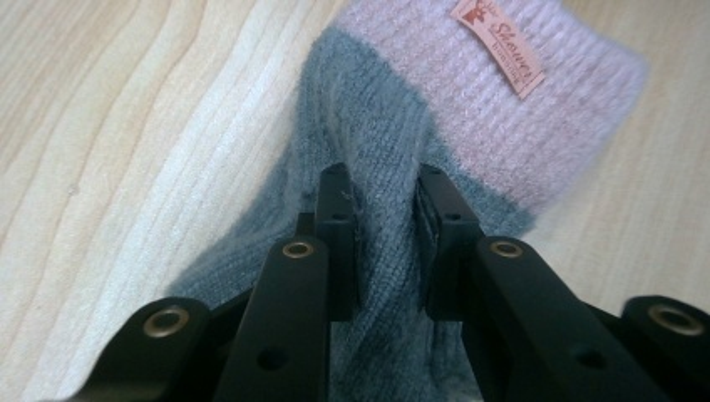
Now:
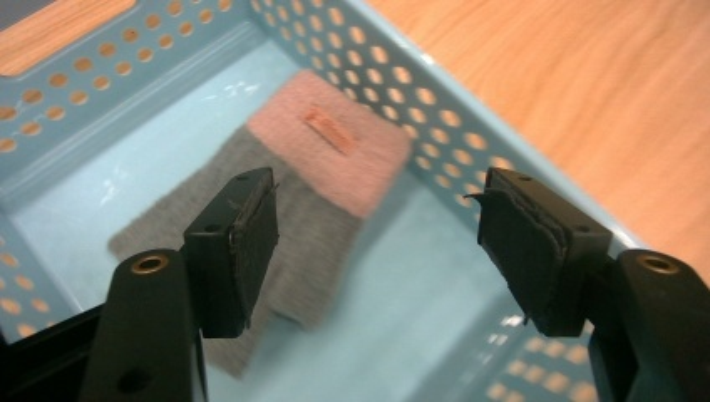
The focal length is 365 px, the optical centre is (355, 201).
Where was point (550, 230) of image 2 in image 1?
on the gripper
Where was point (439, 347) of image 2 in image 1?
out of view
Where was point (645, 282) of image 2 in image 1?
on the gripper
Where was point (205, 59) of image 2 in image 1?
out of view
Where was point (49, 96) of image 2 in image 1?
out of view
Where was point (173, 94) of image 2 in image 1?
out of view
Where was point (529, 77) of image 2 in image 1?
out of view
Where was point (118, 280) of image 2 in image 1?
on the gripper
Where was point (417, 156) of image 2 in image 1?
moved
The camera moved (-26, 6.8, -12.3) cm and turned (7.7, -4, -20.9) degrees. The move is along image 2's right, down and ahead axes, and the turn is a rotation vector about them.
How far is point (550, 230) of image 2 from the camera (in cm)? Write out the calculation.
Same point in image 1: it moves with the camera, so can't triangulate
Depth ≈ 7.8 cm
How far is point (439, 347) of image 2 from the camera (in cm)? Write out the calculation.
Same point in image 1: out of view, so can't triangulate
Depth ≈ 19.8 cm
